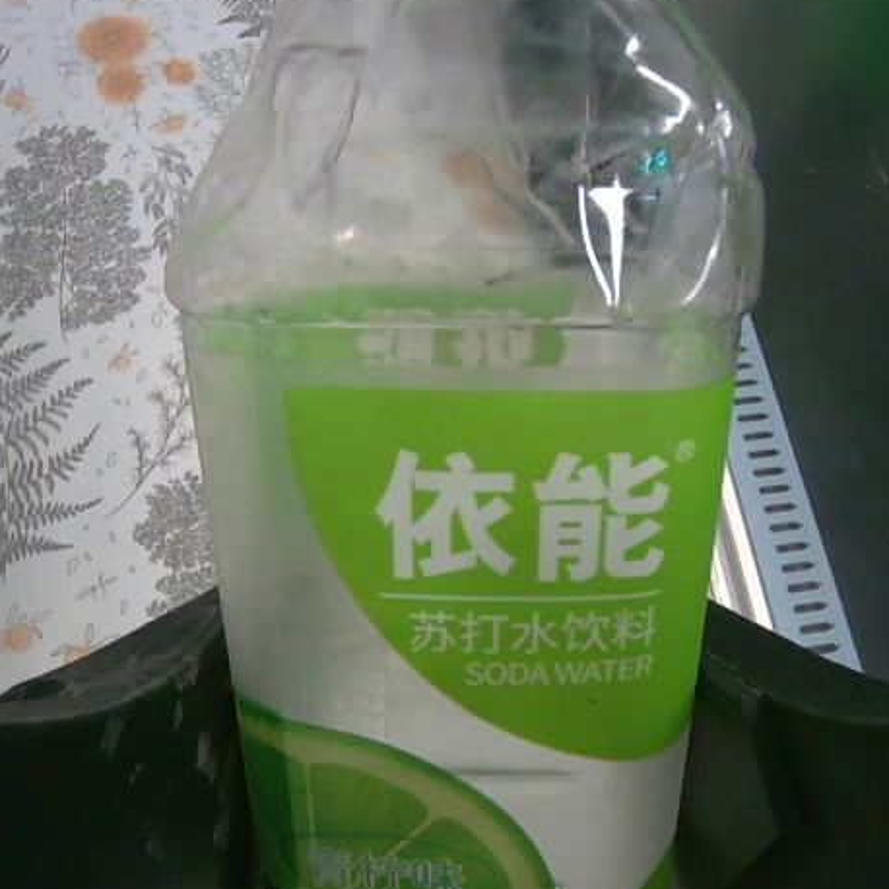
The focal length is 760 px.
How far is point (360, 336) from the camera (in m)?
0.063
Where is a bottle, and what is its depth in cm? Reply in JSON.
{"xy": [468, 243], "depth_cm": 6.3}
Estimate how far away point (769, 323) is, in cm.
47.0
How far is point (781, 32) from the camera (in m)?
0.564
